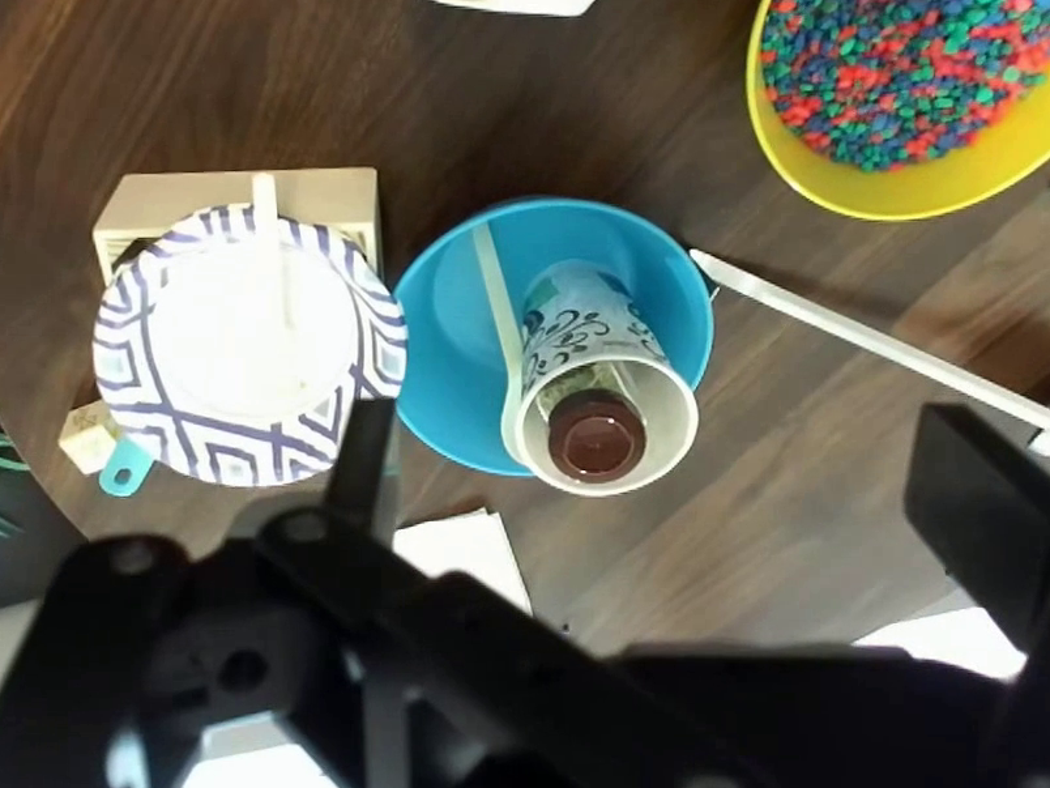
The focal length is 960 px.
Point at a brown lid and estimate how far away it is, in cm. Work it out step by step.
Pixel: (596, 435)
Edge pixels: (548, 431), (645, 440)
Size in the image = √((645 − 548)² + (440 − 431)²) = 97 px
Real size ≈ 4.3 cm
Depth = focal length × real size / size in the image = 960 × 4.3 / 97 = 42.6 cm
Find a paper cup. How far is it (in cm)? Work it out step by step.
Pixel: (584, 324)
Edge pixels: (523, 374), (689, 387)
Size in the image = √((689 − 523)² + (387 − 374)²) = 167 px
Real size ≈ 8.0 cm
Depth = focal length × real size / size in the image = 960 × 8.0 / 167 = 46.0 cm
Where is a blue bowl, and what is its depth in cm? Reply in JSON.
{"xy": [549, 230], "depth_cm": 53.0}
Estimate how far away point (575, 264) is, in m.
0.54
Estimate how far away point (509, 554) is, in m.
0.69
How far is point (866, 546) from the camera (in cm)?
70.7
